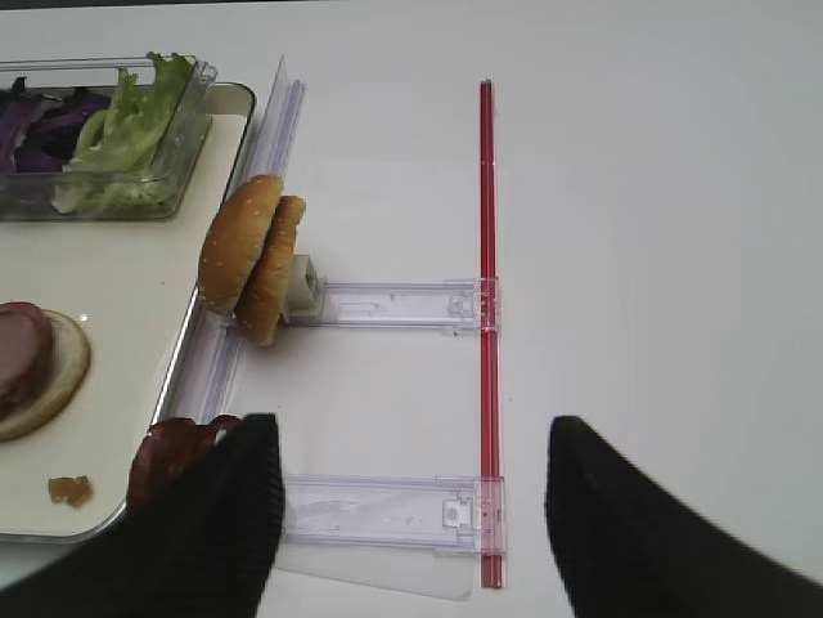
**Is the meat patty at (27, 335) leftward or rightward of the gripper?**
left

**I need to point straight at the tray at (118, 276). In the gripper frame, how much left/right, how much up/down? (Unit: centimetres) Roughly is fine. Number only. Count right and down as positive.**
[-20, 8]

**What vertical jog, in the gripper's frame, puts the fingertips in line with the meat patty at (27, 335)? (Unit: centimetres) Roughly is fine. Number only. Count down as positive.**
9

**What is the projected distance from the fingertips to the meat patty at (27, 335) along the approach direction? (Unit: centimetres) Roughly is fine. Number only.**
24

